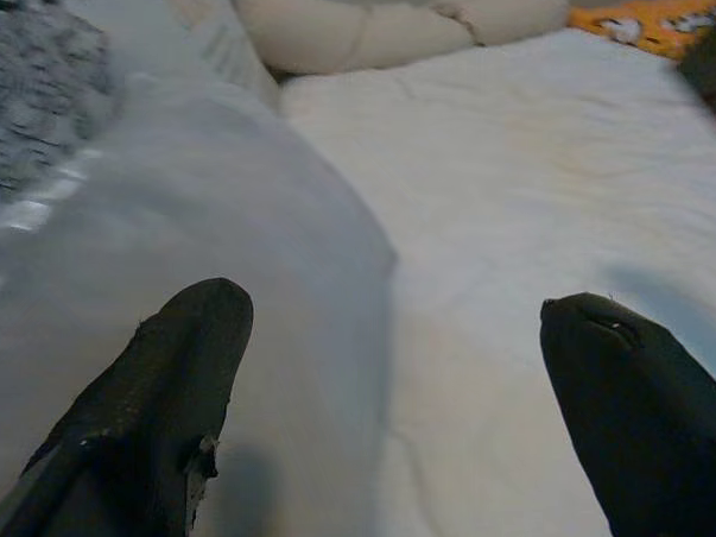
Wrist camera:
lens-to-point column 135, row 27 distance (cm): 43.3
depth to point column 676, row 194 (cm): 53.1
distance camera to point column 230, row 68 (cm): 63.3
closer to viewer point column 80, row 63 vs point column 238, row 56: point column 80, row 63
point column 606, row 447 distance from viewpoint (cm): 7.7
